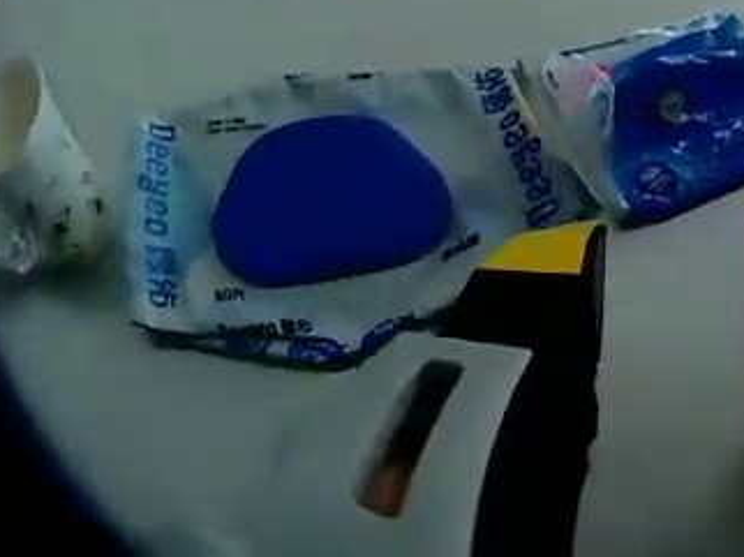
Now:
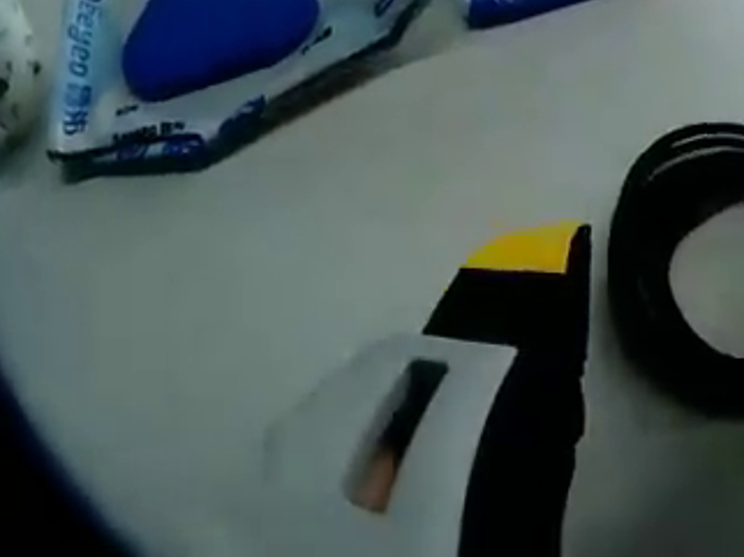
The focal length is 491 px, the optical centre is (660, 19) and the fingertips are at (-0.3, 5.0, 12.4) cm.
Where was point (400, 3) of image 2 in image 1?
[561, 217]
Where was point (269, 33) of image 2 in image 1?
[398, 230]
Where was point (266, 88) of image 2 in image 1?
[414, 303]
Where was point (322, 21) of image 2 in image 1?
[461, 220]
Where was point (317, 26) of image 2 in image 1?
[457, 225]
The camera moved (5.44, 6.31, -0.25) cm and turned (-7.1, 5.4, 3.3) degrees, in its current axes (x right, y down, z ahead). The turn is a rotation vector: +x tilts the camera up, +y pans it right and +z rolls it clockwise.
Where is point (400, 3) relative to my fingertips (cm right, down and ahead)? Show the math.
In image 1: (561, 217)
Lens distortion: too large to triangulate
Estimated depth: about 17.8 cm
Right of the camera: about -10.5 cm
Down from the camera: about -0.6 cm
From the fingertips = (right, down, depth) - fingertips = (-10.5, -0.6, 17.8) - (-0.3, 5.0, 12.4) = (-10.2, -5.6, 5.4) cm
Is that point where the fingertips would close? no
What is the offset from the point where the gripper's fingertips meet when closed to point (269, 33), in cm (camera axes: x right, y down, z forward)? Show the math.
In image 1: (398, 230)
Lens distortion: too large to triangulate
Estimated depth: about 15.8 cm
Right of the camera: about -16.6 cm
Down from the camera: about 0.6 cm
From the fingertips = (right, down, depth) - fingertips = (-16.6, 0.6, 15.8) - (-0.3, 5.0, 12.4) = (-16.3, -4.4, 3.4) cm
Is that point where the fingertips would close? no
